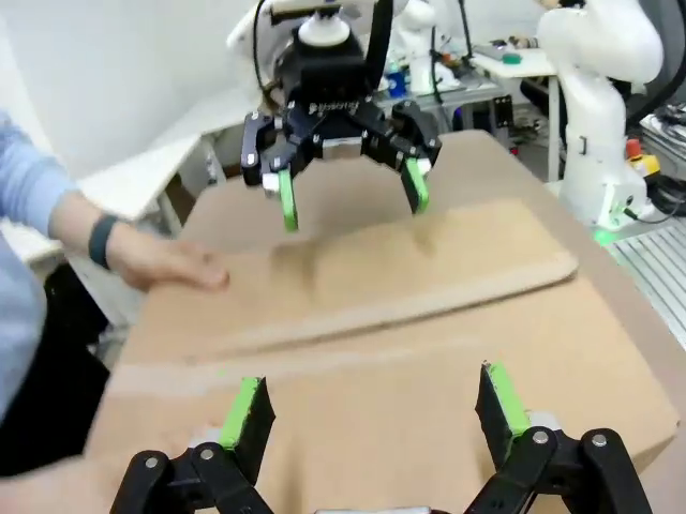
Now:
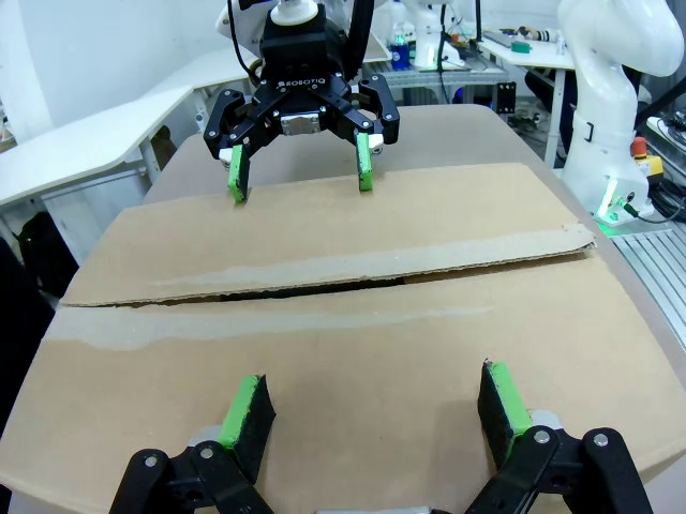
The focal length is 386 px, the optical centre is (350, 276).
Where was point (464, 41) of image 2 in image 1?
[456, 59]
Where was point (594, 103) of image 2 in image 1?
[583, 117]
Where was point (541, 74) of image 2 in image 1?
[535, 82]
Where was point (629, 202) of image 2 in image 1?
[629, 206]
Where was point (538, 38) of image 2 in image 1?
[528, 46]
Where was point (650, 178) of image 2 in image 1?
[647, 178]
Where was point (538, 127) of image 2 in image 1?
[540, 134]
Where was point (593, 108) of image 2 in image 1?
[583, 122]
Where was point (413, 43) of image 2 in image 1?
[407, 68]
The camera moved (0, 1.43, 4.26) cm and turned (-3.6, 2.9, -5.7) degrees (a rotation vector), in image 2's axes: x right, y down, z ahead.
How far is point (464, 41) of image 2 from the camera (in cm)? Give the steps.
In image 1: (456, 59)
Lens distortion: too large to triangulate
Depth ≈ 175.9 cm
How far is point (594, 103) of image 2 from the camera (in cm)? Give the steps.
In image 1: (583, 117)
Lens distortion: too large to triangulate
Depth ≈ 49.2 cm
